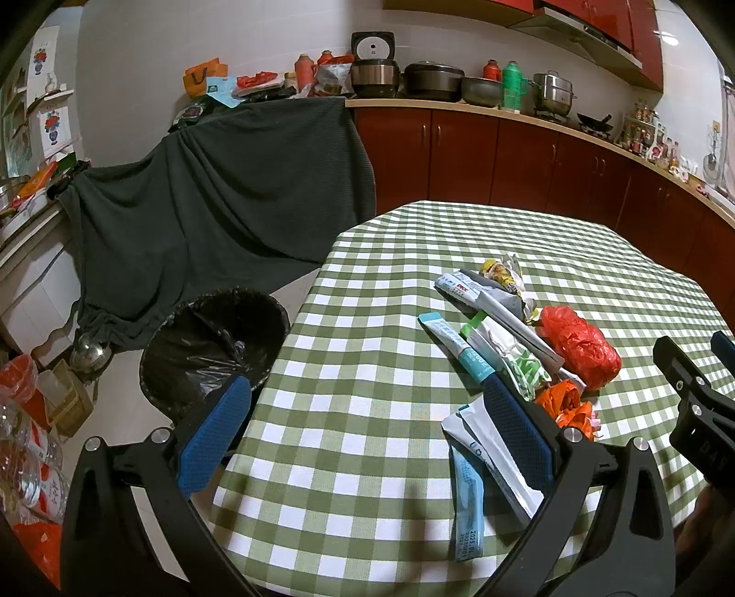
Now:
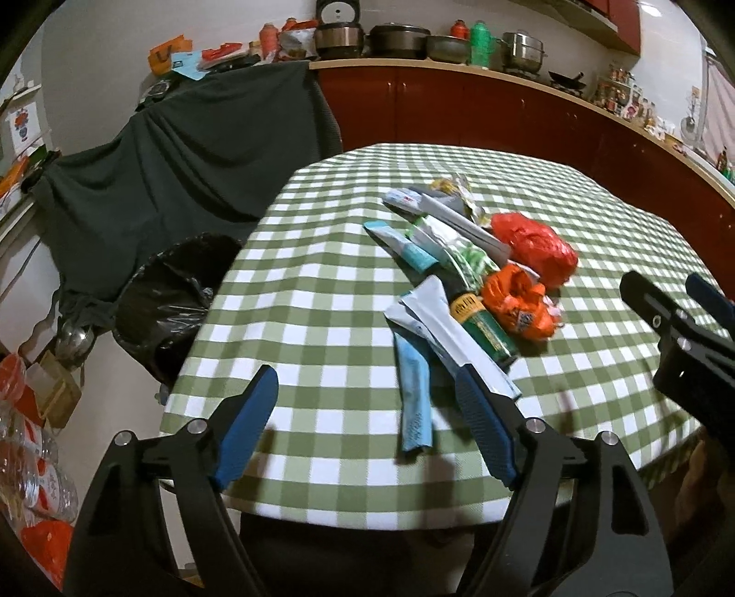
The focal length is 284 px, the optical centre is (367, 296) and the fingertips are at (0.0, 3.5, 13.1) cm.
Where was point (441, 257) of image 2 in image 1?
[497, 365]
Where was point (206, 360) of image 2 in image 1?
[260, 461]
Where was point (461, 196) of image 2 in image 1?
[516, 290]
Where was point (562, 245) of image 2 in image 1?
[609, 351]
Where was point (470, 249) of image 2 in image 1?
[526, 359]
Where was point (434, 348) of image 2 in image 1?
[491, 471]
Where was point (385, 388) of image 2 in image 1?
[440, 499]
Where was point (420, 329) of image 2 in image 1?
[479, 452]
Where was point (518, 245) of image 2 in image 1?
[570, 351]
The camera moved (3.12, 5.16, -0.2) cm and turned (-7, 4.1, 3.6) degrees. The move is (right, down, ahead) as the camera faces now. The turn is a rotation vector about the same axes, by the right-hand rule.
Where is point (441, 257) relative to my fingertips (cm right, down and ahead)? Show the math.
Match in image 1: (497, 365)
Lens distortion: too large to triangulate
Depth ≈ 20.8 cm
Right of the camera ≈ 5.6 cm
Down from the camera ≈ -2.9 cm
Offset = (right, down, depth) - fingertips = (5.6, -2.9, 20.8) - (0.0, 3.5, 13.1) = (5.6, -6.4, 7.7) cm
Between the fingers? no
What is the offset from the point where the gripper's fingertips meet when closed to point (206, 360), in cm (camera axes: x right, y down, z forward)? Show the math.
Match in image 1: (260, 461)
Lens distortion: too large to triangulate
Depth ≈ 16.4 cm
Right of the camera ≈ -10.8 cm
Down from the camera ≈ 4.3 cm
Offset = (right, down, depth) - fingertips = (-10.8, 4.3, 16.4) - (0.0, 3.5, 13.1) = (-10.8, 0.8, 3.3) cm
Between the fingers? no
